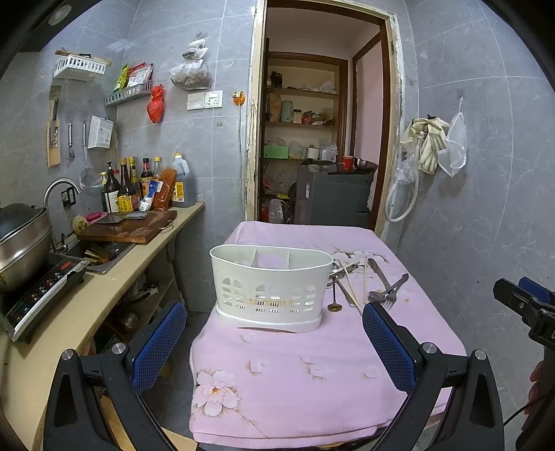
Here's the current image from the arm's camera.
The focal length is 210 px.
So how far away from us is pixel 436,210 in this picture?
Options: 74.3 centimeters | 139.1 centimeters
74.3 centimeters
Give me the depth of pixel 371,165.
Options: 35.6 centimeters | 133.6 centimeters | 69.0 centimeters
133.6 centimeters
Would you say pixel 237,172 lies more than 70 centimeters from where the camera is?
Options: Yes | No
Yes
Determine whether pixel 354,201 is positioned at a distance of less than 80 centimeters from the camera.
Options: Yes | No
No
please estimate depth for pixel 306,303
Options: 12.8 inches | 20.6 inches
12.8 inches
